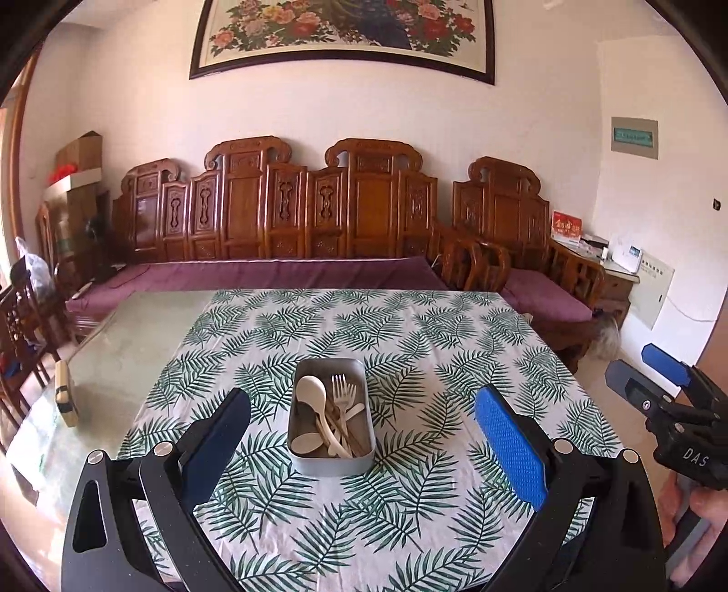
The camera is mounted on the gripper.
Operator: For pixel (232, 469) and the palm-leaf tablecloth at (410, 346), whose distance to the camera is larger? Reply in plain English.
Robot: Ranking pixel (232, 469) and the palm-leaf tablecloth at (410, 346) by depth, the farther comes out as the palm-leaf tablecloth at (410, 346).
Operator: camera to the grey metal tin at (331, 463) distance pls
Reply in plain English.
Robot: The grey metal tin at (331, 463) has a depth from the camera of 328 mm.
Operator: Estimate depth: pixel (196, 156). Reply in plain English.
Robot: From where the picture was taken, pixel (196, 156) is about 1238 mm away.
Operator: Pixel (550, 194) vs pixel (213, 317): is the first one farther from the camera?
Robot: yes
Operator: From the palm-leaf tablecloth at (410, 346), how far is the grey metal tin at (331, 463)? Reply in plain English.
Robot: The distance separating the palm-leaf tablecloth at (410, 346) and the grey metal tin at (331, 463) is roughly 360 mm.
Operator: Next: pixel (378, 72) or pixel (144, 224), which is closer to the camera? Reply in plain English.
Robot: Of pixel (378, 72) and pixel (144, 224), the shallower in depth is pixel (378, 72).
